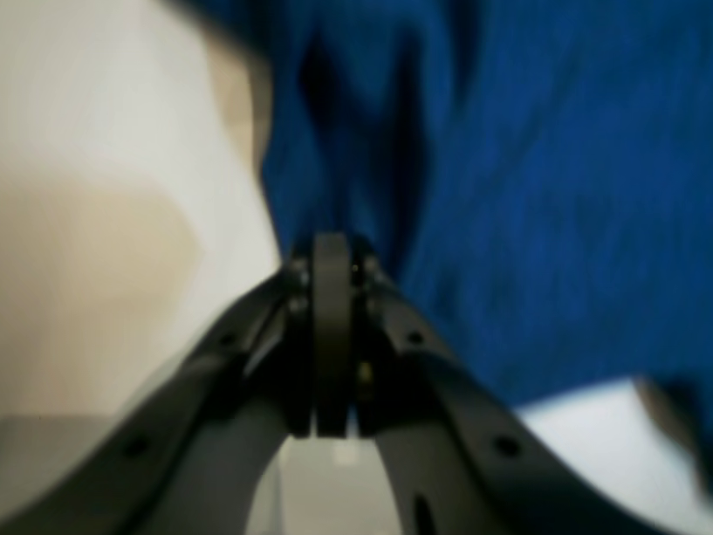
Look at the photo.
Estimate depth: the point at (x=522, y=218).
around 17.1 cm
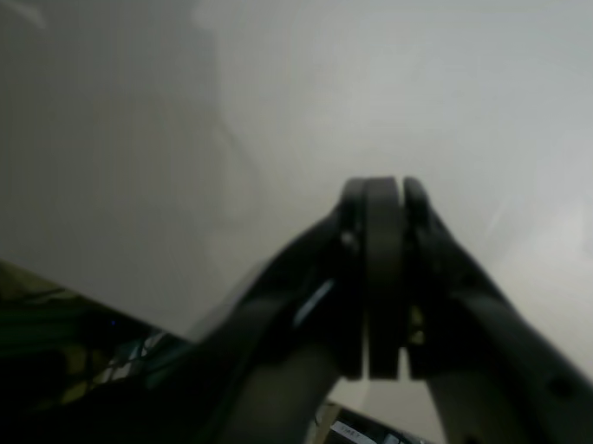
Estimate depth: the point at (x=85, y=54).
around 23.6 cm
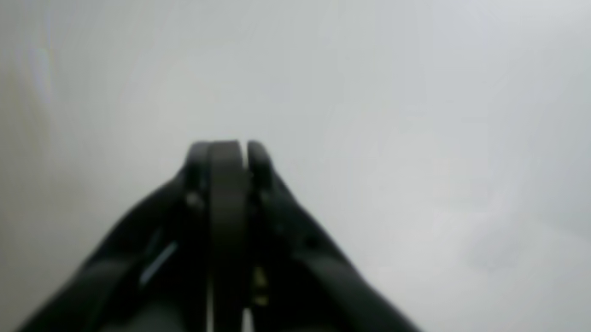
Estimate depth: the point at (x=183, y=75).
around 22.3 cm
